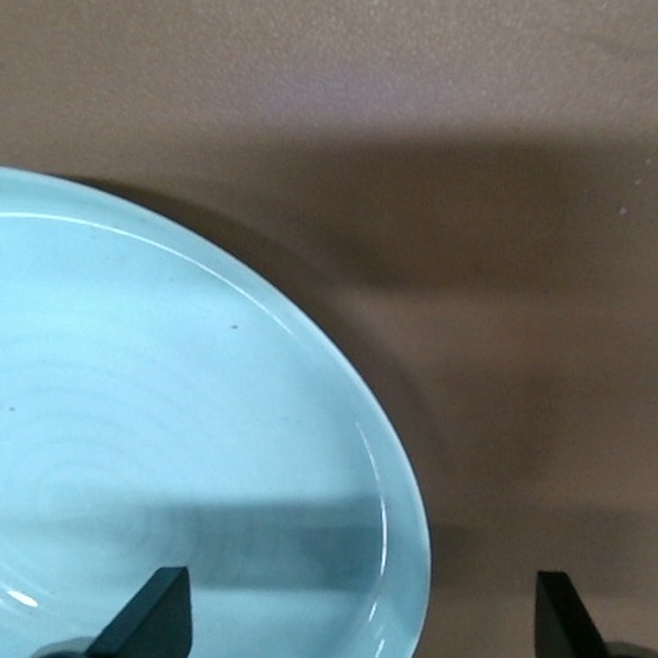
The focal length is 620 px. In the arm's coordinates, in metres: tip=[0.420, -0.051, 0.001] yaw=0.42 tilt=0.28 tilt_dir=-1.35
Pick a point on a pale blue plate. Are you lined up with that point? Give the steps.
Pale blue plate: at (122, 409)
Spot straight below the gripper: (371, 574)
Error right in the picture ≈ -0.061 m
Error up in the picture ≈ 0.049 m
Picture right, in the arm's axes = (cos(yaw), sin(yaw)) = (cos(0.42), sin(0.42)) = (0.913, 0.408)
Picture up, in the arm's axes = (-sin(yaw), cos(yaw)) = (-0.408, 0.913)
Move = error right · picture right + error up · picture up = -0.061 · (0.913, 0.408) + 0.049 · (-0.408, 0.913) = (-0.076, 0.020) m
New position = tip + move = (0.420, -0.051) + (-0.076, 0.020) = (0.344, -0.031) m
Length of the move = √((-0.076)² + 0.020²) = 0.079 m
Lined up (within 0.02 m)? 0.079 ≥ 0.02, so no
